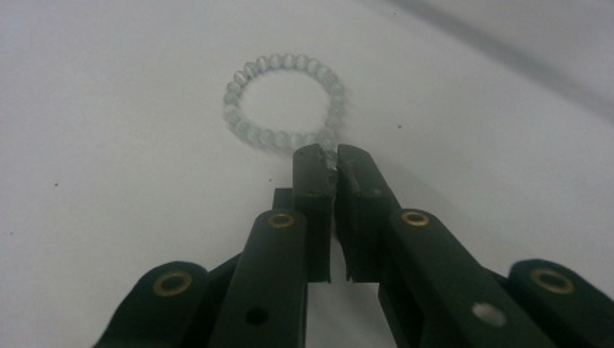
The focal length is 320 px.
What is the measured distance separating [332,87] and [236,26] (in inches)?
2.31

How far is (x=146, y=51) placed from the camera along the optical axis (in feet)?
0.492

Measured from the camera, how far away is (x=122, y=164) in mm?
128

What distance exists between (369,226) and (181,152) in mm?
86

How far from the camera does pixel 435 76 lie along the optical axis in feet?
0.425

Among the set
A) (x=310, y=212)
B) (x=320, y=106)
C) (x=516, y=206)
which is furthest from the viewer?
(x=320, y=106)

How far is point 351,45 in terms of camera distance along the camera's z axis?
0.458ft

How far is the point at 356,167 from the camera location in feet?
0.301

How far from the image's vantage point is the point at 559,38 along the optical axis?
0.426 ft

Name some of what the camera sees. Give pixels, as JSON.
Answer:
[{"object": "bead bracelet", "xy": [283, 102]}]

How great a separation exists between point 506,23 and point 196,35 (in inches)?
5.52

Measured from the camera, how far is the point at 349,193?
0.270ft

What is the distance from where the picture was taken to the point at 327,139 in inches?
4.78

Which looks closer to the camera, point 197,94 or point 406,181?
point 406,181

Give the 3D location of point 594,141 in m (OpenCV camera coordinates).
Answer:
(0.104, -0.012, 0.113)

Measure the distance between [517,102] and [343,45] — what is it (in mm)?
74

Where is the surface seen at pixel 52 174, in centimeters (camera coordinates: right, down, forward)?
(-10.5, 0.0, 12.9)

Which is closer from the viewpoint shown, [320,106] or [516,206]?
[516,206]
